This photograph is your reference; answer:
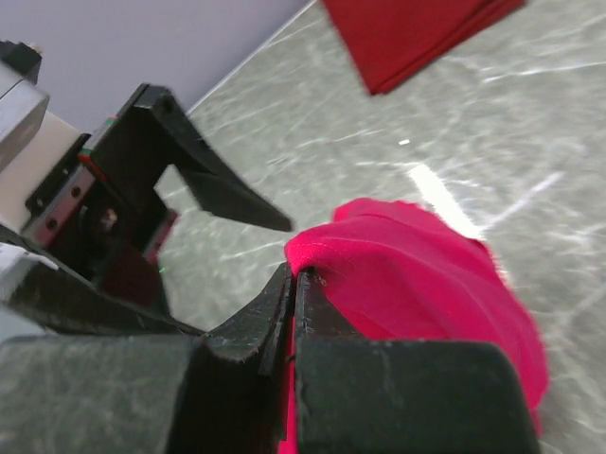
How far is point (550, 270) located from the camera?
1.170 ft

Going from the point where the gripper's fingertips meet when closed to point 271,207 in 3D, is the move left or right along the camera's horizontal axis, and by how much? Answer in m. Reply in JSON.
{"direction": "left", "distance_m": 0.021}

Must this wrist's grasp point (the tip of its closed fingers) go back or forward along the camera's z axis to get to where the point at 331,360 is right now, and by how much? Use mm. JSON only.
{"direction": "back", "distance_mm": 117}

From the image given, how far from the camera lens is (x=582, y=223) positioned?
1.163 ft

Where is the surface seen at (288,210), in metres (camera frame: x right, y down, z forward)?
(-0.031, -0.021, 0.526)

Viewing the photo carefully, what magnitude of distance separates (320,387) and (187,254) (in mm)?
602

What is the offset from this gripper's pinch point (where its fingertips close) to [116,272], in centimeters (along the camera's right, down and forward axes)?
(-10.5, 0.9, 6.3)

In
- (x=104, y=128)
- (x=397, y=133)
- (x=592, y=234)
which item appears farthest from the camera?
(x=397, y=133)

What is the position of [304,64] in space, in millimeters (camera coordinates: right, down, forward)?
(-9, -254, 588)

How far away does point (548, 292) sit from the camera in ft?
1.158

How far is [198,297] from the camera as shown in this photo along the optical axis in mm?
563

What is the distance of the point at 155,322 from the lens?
0.195 m

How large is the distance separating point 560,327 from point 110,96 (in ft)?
2.454

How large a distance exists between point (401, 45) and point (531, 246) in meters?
0.302

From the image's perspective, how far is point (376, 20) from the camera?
519 mm

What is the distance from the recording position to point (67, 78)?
61.2 cm

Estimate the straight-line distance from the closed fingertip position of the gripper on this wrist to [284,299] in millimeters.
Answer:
45

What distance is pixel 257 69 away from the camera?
2.097 feet

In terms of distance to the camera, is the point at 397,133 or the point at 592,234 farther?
the point at 397,133

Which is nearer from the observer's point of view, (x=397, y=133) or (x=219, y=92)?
(x=397, y=133)

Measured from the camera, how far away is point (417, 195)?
0.440 meters

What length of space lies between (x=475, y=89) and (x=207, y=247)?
0.432 m

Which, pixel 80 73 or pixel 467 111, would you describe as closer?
pixel 467 111

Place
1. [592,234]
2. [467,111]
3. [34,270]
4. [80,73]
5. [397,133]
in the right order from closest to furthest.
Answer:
[34,270] → [592,234] → [467,111] → [397,133] → [80,73]

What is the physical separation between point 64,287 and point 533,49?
0.501 meters

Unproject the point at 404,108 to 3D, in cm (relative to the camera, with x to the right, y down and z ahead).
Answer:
(12.2, -15.1, 48.1)

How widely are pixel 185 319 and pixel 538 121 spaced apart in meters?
0.532
